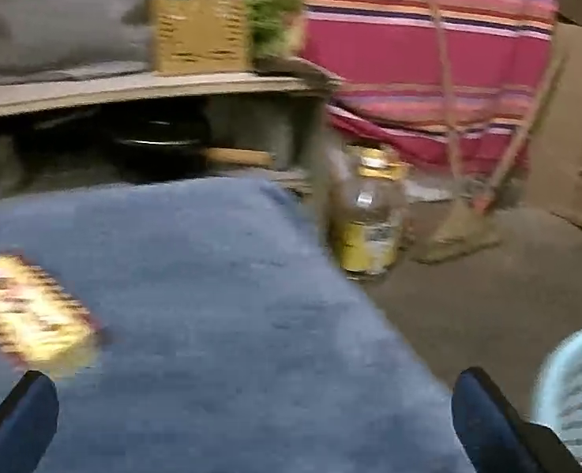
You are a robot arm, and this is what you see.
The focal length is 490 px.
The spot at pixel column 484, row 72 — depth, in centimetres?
It's about 137.1 centimetres away.

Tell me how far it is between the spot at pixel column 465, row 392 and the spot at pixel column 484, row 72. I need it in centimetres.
Roughly 149.0 centimetres.

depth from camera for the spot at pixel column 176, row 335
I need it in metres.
Close to 0.299 metres.

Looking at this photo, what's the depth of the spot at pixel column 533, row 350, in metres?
Looks like 1.041 metres.

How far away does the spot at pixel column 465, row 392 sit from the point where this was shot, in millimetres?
Maybe 104 millimetres.

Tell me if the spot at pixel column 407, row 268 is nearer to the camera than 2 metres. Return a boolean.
true

